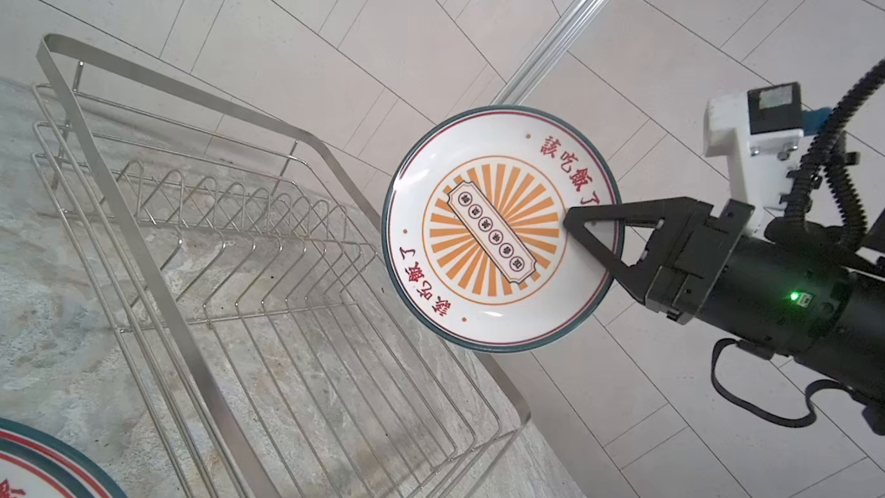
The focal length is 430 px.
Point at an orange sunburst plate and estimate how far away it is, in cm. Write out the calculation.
Pixel: (491, 225)
Edges: (489, 350), (508, 109)
Apparent size = sqrt((508 - 489)^2 + (350 - 109)^2) = 242 px
Real size ≈ 17.9 cm
Distance from the camera = focal length * real size / apparent size = 430 * 17.9 / 242 = 31.8 cm
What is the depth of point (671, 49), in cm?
69.9
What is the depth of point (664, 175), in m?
0.690
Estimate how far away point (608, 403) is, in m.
0.708
